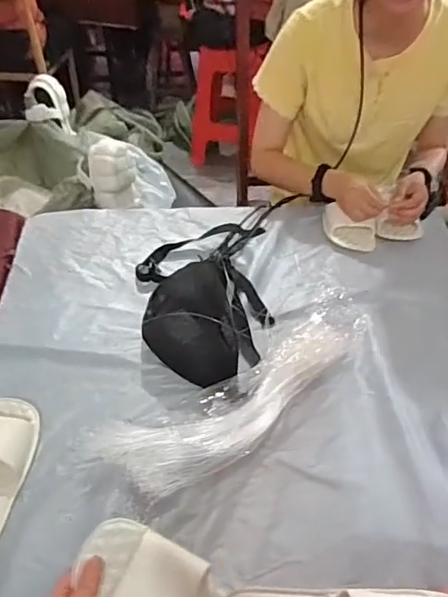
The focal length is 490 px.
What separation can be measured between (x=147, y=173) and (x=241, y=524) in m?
1.054

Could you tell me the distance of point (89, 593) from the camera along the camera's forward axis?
1.337 feet

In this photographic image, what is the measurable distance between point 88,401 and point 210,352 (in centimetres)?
19.5

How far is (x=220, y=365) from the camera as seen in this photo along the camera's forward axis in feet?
2.383

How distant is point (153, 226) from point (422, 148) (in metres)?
0.637

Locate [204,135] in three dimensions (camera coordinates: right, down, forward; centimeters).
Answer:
(-9.4, -74.8, 261.6)

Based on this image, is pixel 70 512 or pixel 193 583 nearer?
pixel 193 583

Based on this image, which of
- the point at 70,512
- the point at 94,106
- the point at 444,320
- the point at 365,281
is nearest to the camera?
the point at 70,512

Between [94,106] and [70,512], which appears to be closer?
[70,512]

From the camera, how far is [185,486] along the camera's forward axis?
599 millimetres

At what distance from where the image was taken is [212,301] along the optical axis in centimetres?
78.6

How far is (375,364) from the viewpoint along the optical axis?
2.527 feet

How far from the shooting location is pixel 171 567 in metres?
0.411

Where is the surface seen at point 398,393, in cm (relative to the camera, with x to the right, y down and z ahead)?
(26.2, 14.7, 72.1)

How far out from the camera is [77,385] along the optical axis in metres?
0.737

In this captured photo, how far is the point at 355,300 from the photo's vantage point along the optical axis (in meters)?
0.892

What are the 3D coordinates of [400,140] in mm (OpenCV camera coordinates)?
(387, -329, 1174)

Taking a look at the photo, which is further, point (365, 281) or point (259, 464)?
point (365, 281)

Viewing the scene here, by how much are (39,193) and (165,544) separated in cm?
120.0

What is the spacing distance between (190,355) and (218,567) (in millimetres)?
303

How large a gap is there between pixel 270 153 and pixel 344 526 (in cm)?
84.1

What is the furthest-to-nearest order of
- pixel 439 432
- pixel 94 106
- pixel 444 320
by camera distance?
pixel 94 106
pixel 444 320
pixel 439 432

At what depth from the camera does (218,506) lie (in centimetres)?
58.3
